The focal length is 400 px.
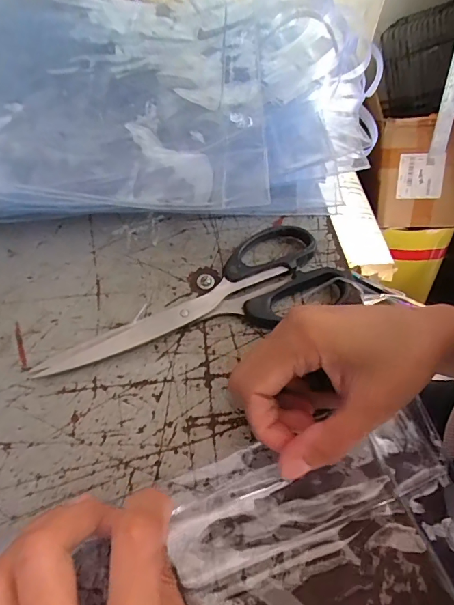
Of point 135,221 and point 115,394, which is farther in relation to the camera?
point 135,221

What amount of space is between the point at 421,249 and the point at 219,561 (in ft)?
3.305

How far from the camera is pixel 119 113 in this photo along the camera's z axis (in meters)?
0.317

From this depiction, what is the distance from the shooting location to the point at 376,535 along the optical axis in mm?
194

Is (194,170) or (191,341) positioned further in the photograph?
(194,170)

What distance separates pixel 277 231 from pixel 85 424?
0.586 feet

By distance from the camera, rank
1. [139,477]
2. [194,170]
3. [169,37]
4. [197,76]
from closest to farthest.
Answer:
[139,477], [194,170], [197,76], [169,37]

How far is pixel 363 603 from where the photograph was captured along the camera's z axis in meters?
0.179

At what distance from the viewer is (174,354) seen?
0.244 meters

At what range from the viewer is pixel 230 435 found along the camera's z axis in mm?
217

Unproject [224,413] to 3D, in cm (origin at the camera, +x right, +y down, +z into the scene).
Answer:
(-0.1, 6.2, 22.4)

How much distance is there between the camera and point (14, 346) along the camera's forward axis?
24.6 centimetres

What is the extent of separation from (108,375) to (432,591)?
0.192 m

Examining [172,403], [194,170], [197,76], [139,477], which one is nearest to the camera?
[139,477]

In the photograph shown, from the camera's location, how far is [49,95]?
12.66 inches

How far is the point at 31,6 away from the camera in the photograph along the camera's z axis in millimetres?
385

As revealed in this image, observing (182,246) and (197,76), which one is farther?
(197,76)

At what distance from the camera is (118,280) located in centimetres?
27.3

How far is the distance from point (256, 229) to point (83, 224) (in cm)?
13.0

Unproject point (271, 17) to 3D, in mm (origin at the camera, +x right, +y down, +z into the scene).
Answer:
(44, -278, 391)

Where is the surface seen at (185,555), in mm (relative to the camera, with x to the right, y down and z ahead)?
(-19, 119, 188)

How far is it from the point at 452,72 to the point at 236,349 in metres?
0.681

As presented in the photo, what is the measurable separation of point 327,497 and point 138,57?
38.7cm
